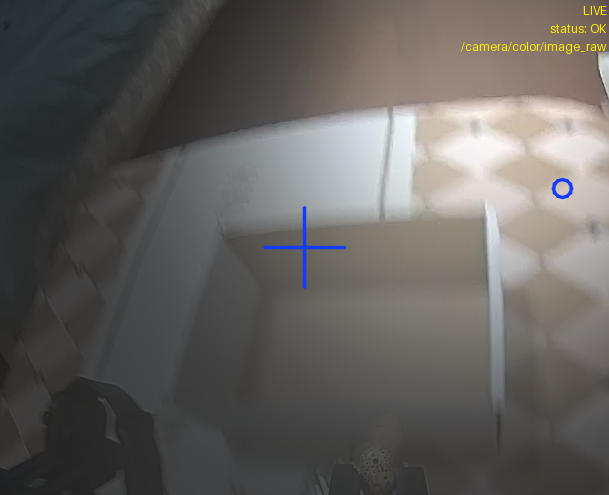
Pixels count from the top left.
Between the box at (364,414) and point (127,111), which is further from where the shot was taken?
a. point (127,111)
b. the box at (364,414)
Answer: a.
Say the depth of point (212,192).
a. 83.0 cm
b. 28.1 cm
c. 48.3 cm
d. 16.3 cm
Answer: c.
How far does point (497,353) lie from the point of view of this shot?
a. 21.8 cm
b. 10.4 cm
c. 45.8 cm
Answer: a.
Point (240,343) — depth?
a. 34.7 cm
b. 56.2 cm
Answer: a.
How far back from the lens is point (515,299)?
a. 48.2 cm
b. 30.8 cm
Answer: b.
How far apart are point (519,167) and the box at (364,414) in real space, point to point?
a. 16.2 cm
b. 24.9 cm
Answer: b.
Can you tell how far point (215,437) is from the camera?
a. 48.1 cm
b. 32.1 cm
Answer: b.
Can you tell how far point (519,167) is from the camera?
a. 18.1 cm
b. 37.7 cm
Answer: b.
